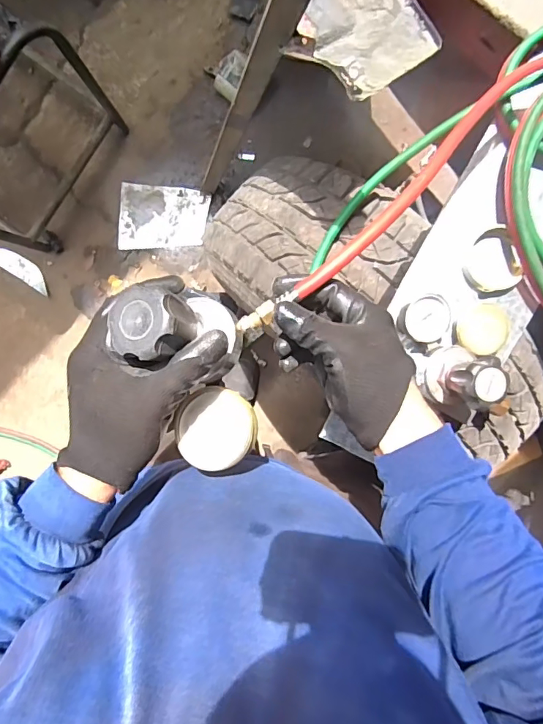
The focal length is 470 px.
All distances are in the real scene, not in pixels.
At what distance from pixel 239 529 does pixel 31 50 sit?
156.6 centimetres

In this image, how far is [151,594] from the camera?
0.865ft

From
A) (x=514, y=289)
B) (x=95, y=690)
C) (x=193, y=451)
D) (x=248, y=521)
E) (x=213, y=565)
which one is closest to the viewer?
(x=95, y=690)

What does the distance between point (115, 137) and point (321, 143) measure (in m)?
0.604

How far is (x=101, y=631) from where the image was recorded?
0.852 ft

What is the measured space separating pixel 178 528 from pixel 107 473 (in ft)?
0.224

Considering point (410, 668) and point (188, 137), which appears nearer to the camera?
point (410, 668)

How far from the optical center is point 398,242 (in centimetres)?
64.2

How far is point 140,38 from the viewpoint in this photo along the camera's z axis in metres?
1.358

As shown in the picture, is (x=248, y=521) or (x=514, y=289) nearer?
(x=248, y=521)

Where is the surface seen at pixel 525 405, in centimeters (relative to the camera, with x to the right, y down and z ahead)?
(39.5, 6.8, 72.3)

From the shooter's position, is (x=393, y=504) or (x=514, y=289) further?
(x=514, y=289)

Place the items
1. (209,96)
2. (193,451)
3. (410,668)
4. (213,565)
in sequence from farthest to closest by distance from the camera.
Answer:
1. (209,96)
2. (193,451)
3. (213,565)
4. (410,668)

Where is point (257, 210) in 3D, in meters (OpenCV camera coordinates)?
(-0.023, -0.246, 0.756)

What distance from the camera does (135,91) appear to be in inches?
53.99

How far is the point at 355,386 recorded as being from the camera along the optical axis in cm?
37.4

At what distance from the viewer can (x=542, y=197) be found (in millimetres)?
643

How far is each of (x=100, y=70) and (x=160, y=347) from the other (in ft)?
4.587

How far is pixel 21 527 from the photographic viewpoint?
323 millimetres

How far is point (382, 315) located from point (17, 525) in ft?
1.057

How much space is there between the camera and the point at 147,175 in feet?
4.583

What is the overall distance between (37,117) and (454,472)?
61.14 inches

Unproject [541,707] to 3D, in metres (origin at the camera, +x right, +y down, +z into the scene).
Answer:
(0.166, 0.213, 0.287)
